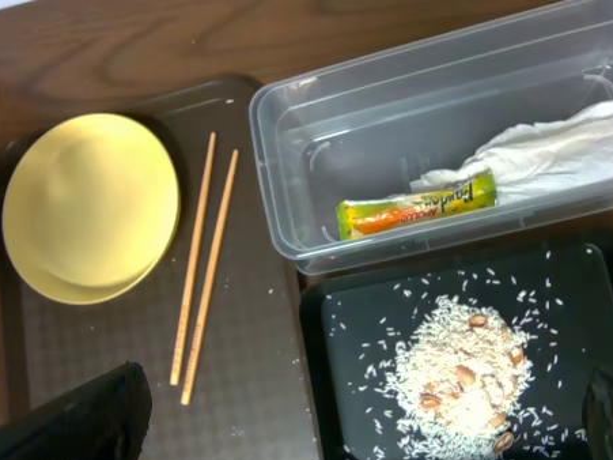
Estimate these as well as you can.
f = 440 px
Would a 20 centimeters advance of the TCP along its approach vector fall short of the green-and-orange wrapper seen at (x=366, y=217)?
yes
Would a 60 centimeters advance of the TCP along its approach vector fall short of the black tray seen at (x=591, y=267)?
no
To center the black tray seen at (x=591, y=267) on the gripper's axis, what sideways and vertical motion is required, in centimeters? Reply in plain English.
The sideways and vertical offset from the gripper's axis to the black tray seen at (x=591, y=267) is 19.2 centimeters right and 10.0 centimeters down.
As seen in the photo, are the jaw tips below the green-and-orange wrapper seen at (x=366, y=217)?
Yes.
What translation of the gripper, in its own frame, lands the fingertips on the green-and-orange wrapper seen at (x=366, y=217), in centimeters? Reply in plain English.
The hand-frame displacement from the fingertips to the green-and-orange wrapper seen at (x=366, y=217) is 0.3 centimeters right, 6.3 centimeters down and 27.5 centimeters forward.
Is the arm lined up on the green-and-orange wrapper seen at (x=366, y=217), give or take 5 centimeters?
no
